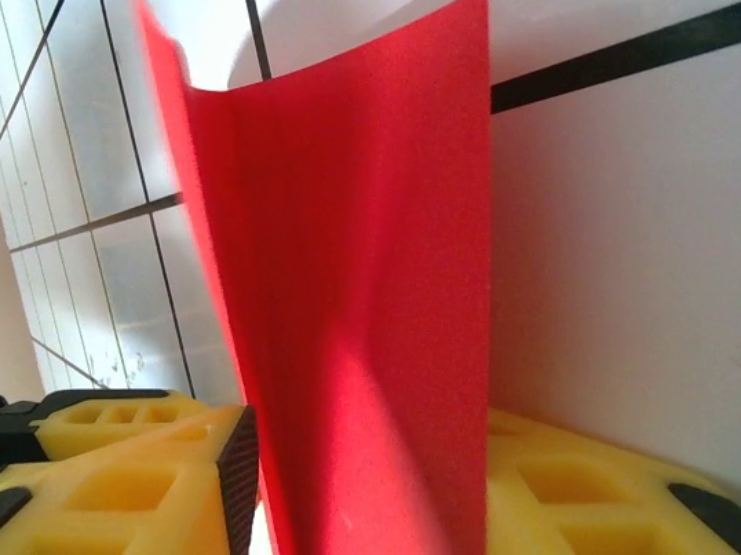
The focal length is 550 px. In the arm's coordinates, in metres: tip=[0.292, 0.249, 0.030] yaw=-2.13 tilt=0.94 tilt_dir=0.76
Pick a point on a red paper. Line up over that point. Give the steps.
Red paper: at (335, 176)
Where the gripper would land: (381, 413)
Error right in the picture ≈ -0.015 m
Error up in the picture ≈ 0.041 m
Picture right, in the arm's axes = (cos(yaw), sin(yaw)) = (cos(-2.13), sin(-2.13)) = (-0.531, -0.848)
Picture up, in the arm's axes = (-sin(yaw), cos(yaw)) = (0.848, -0.531)
Move = error right · picture right + error up · picture up = -0.015 · (-0.531, -0.848) + 0.041 · (0.848, -0.531) = (0.043, -0.009) m
Target = tip + move = (0.292, 0.249) + (0.043, -0.009) = (0.335, 0.240) m
Length of the move = √(0.043² + (-0.009)²) = 0.044 m
Lined up before the move (within 0.02 m)? 0.044 ≥ 0.02, so no
